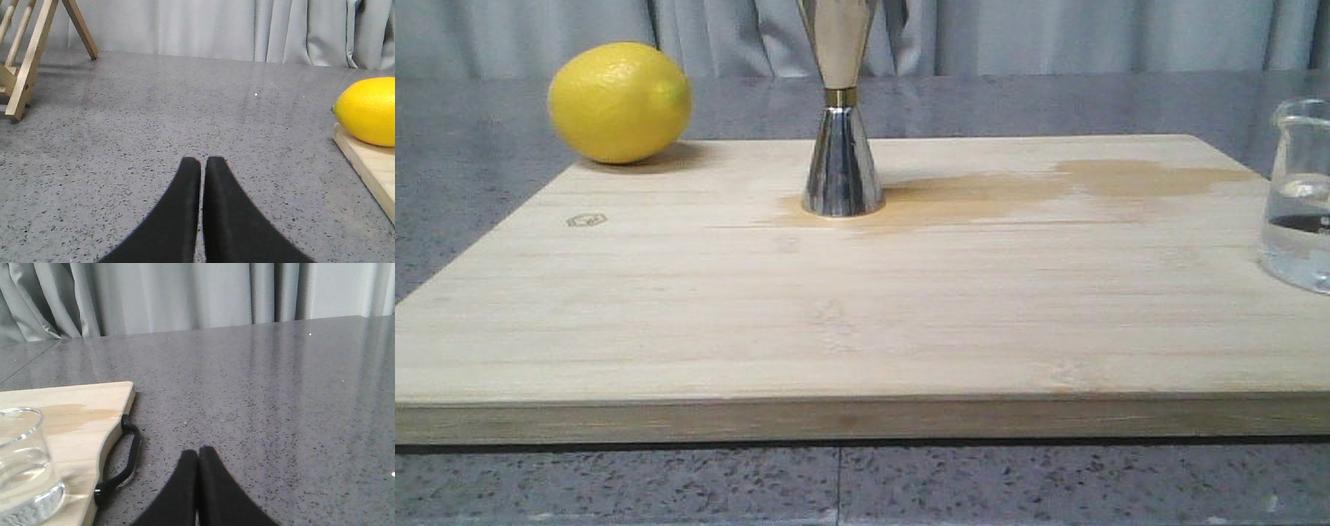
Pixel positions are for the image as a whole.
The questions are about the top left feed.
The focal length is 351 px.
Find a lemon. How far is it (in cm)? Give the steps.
Location: (383, 110)
Edge pixels: (381, 77), (381, 146)
Size in the image = 146 - 77 = 69 px
Actual size ≈ 6.6 cm
Depth = focal length · actual size / size in the image = 351 · 6.6 / 69 = 33.6 cm
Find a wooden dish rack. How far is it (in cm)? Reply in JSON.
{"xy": [42, 28], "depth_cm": 43.0}
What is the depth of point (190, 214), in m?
0.079
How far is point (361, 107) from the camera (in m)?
0.333
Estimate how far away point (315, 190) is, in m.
0.303
